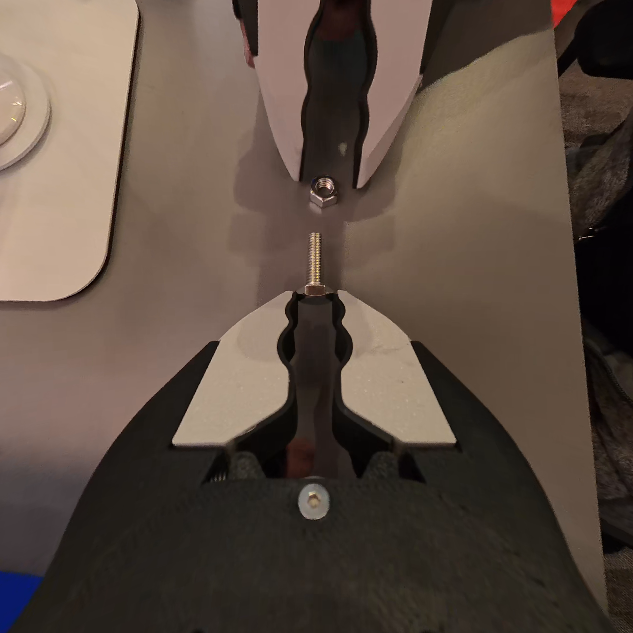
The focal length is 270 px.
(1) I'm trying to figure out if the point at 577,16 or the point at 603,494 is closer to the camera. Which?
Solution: point at 603,494
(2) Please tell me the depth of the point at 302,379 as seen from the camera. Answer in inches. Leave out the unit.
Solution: 5.9
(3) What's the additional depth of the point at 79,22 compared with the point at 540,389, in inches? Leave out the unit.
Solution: 0.9
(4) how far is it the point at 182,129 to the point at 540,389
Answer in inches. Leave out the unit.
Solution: 10.7
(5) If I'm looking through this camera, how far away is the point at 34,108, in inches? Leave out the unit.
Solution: 6.3
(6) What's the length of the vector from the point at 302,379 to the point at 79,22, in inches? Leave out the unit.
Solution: 10.9
